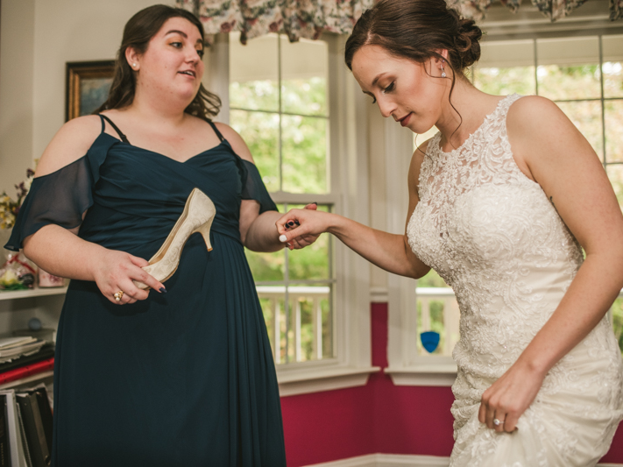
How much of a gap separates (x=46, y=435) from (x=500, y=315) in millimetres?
1818

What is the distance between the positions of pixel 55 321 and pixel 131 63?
60.0 inches

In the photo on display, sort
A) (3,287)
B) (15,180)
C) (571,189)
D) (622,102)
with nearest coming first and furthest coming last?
(571,189) < (3,287) < (15,180) < (622,102)

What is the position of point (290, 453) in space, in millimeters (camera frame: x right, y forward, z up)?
(-114, 2608, -1193)

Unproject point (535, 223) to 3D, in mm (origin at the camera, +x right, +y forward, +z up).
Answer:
(492, 1062, 21)

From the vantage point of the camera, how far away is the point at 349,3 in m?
2.44

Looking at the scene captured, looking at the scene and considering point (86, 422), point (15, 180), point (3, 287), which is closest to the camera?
point (86, 422)

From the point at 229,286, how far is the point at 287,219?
0.30 m

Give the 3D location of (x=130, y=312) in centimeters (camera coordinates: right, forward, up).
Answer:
(-47, 124, -20)

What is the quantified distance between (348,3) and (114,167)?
169cm

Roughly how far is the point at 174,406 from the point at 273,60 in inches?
85.3

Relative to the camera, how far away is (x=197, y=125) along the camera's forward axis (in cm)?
151

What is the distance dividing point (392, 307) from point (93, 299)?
1.87 m

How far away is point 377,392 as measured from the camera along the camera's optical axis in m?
2.80

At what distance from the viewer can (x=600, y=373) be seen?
1.04 metres

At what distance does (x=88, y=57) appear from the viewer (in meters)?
2.57

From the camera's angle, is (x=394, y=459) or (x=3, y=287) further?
(x=394, y=459)

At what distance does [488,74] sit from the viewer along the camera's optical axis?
9.70ft

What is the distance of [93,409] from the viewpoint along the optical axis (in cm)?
118

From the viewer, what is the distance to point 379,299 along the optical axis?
2.80m

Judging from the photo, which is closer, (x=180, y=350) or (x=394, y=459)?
(x=180, y=350)

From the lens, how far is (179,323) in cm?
123

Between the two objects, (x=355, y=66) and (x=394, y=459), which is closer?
(x=355, y=66)
